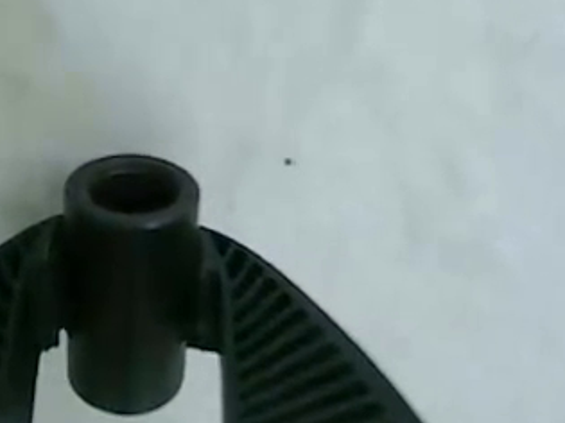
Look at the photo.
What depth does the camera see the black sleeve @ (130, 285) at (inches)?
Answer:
Looks like 4.7 inches.
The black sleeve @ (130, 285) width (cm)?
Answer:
Looks like 2.1 centimeters.
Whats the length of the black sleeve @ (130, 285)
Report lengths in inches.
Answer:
1.7 inches.
